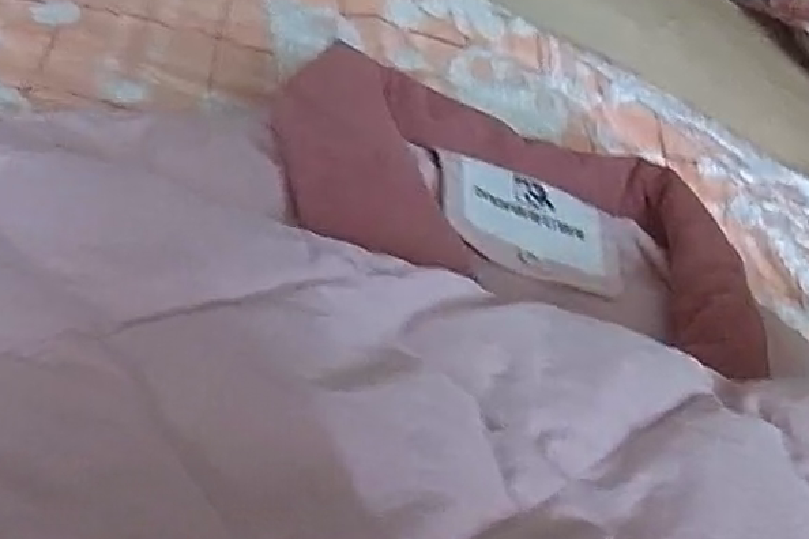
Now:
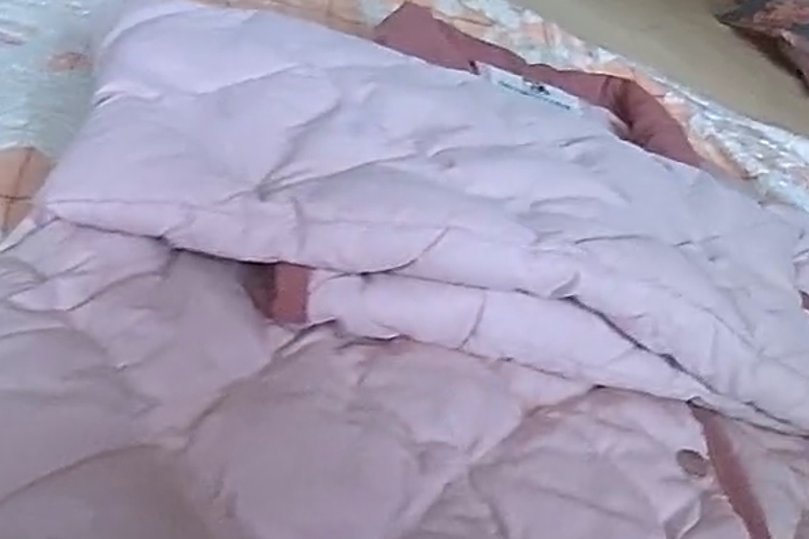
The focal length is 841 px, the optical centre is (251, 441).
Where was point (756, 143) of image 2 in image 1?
[800, 218]
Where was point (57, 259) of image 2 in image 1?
out of view
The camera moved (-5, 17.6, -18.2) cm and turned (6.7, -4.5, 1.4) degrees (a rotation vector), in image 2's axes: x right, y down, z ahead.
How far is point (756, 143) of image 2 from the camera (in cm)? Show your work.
Same point in image 1: (800, 218)
Lens distortion: too large to triangulate
Estimated depth ≈ 68.7 cm
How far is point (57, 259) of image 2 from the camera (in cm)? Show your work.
Same point in image 1: out of view, so can't triangulate
Estimated depth ≈ 29.1 cm
